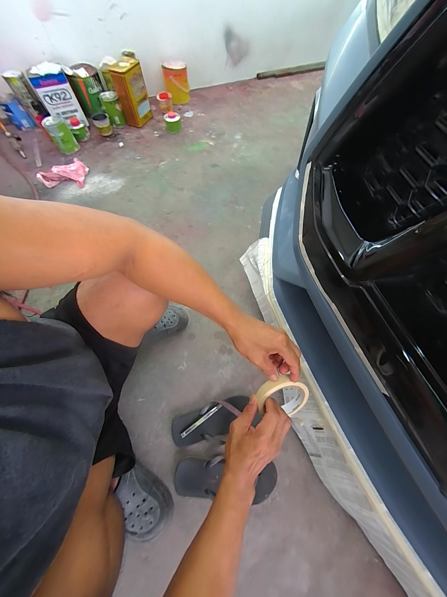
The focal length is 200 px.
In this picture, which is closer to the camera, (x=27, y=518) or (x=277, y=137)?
(x=27, y=518)

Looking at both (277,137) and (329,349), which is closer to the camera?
(329,349)

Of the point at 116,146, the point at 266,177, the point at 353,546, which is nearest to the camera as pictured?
the point at 353,546

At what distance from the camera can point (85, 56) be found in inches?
46.24

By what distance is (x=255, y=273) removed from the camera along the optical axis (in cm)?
69.9

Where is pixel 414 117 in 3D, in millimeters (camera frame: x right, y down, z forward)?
(199, -189, 206)

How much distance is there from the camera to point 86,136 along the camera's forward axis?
116.7cm

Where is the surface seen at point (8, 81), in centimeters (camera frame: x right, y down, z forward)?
(-113.1, -114.0, 103.7)

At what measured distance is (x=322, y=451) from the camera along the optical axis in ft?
1.62

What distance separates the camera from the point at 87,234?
22.6 cm

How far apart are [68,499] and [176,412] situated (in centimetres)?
40.8

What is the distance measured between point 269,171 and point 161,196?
584 mm

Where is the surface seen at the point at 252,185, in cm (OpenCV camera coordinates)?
(15.0, -58.9, 102.5)

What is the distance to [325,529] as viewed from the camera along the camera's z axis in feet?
1.62

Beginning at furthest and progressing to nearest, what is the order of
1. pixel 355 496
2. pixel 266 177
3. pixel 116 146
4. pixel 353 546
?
1. pixel 116 146
2. pixel 266 177
3. pixel 353 546
4. pixel 355 496

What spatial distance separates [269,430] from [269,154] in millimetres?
1315

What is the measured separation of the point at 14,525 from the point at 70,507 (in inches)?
3.05

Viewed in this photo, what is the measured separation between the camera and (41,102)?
3.509ft

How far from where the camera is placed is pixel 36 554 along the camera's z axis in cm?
18.3

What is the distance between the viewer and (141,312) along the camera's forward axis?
372 millimetres

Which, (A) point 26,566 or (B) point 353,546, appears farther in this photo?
(B) point 353,546

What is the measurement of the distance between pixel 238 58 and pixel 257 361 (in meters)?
2.10

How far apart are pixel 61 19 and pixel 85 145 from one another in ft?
1.64
